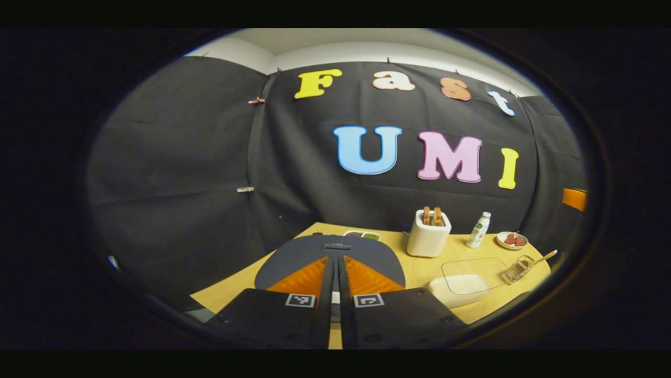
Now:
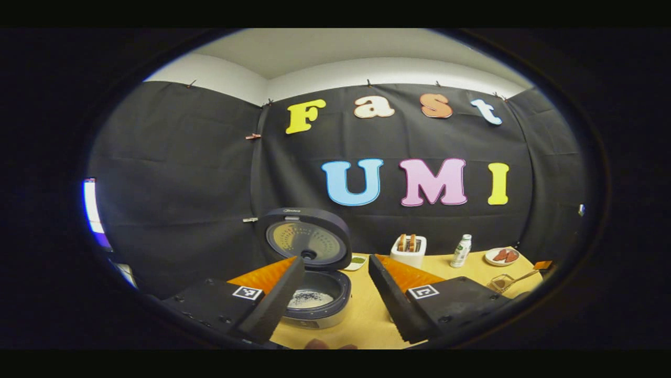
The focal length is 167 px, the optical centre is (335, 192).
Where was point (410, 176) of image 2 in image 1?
[429, 148]
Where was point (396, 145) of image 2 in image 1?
[415, 117]
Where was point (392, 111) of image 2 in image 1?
[412, 86]
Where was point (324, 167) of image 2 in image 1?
[336, 131]
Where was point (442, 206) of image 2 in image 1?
[457, 182]
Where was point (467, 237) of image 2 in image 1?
[487, 215]
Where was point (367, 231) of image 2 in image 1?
[379, 204]
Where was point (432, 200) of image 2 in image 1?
[448, 175]
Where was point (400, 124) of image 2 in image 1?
[420, 99]
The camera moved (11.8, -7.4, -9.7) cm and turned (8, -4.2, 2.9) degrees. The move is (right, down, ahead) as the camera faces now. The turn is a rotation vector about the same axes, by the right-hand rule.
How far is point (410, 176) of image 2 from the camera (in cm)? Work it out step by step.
Match in image 1: (429, 148)
Lens distortion: too large to triangulate
Depth by eye ≈ 81.7 cm
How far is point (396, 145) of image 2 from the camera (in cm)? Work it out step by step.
Match in image 1: (415, 117)
Lens distortion: too large to triangulate
Depth by eye ≈ 84.2 cm
